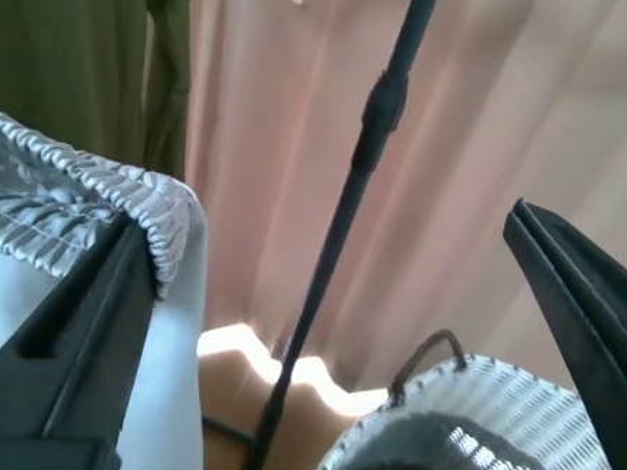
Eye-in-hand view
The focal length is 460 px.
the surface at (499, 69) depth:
22.8 in.
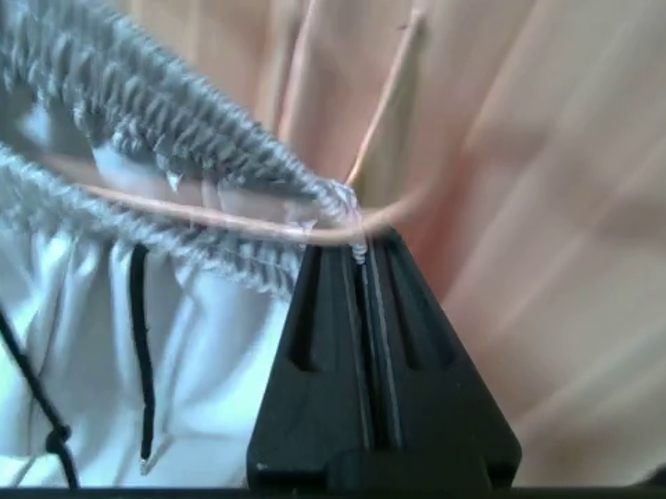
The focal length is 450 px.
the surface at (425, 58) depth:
20.4 in.
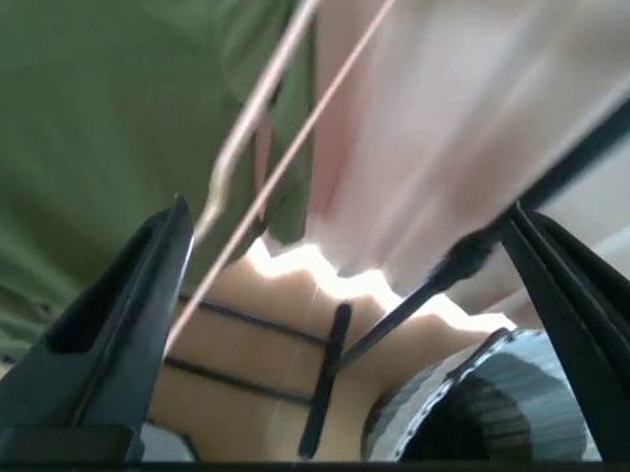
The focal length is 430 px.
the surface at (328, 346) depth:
41.8 in.
